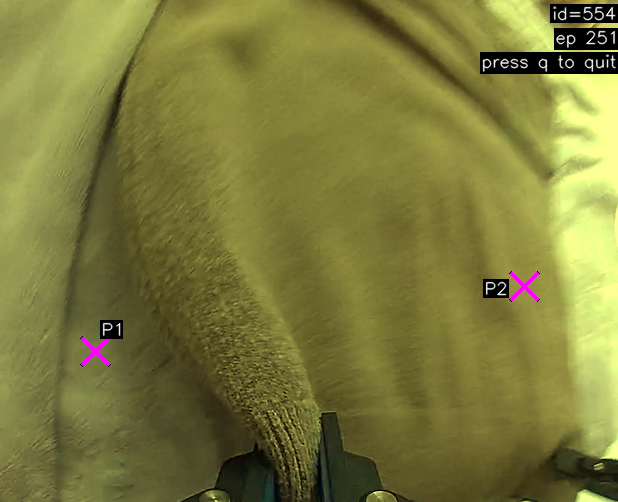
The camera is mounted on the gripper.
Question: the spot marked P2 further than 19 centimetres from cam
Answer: Yep.

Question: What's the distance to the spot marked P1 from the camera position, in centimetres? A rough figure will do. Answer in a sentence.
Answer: Its depth is about 13 centimetres.

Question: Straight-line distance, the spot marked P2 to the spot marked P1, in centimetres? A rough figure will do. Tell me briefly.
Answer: About 29 centimetres apart.

